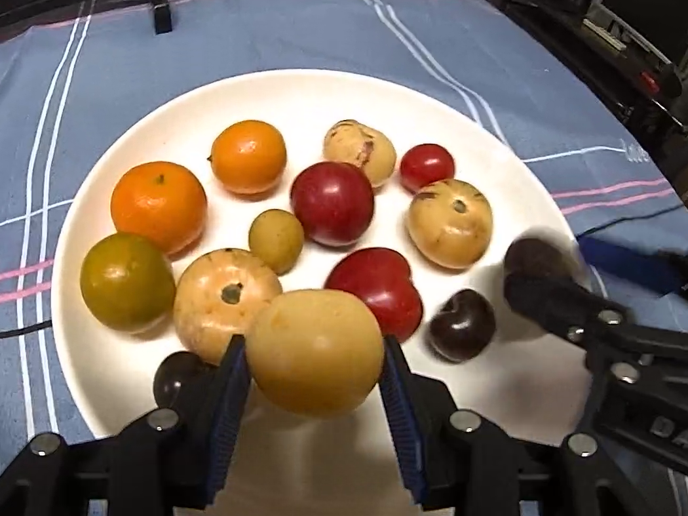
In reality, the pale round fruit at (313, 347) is 0.04 metres wide.
